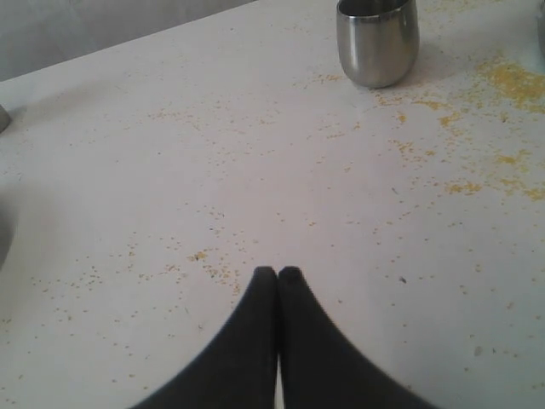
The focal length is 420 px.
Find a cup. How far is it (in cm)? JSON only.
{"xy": [377, 30], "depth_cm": 35.7}
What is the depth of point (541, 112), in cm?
32.9
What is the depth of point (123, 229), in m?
0.350
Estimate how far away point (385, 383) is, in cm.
6.5
